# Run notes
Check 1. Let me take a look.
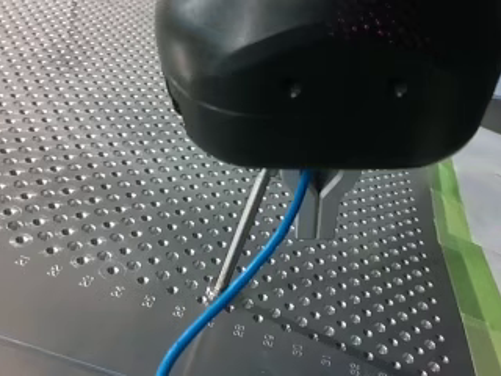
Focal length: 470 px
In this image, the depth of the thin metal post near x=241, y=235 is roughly 293 mm.
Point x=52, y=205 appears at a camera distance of 349 mm.
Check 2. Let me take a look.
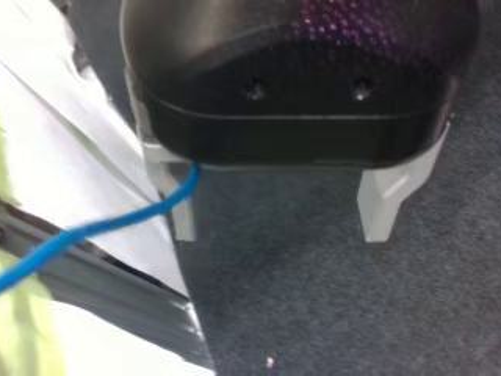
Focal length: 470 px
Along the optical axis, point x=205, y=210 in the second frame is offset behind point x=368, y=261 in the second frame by 145 mm.
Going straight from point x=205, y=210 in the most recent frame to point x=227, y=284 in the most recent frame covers 139 mm.
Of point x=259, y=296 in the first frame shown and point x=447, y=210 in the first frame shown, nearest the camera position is point x=259, y=296 in the first frame shown.
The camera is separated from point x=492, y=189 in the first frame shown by 628 mm.
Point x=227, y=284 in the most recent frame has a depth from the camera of 576 mm.
